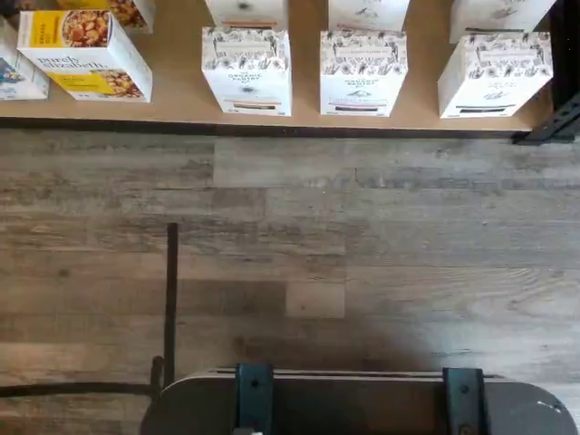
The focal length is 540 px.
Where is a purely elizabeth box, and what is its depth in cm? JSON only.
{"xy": [82, 51], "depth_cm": 77.4}
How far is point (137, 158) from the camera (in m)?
1.026
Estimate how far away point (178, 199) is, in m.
1.012
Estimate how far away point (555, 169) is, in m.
0.995
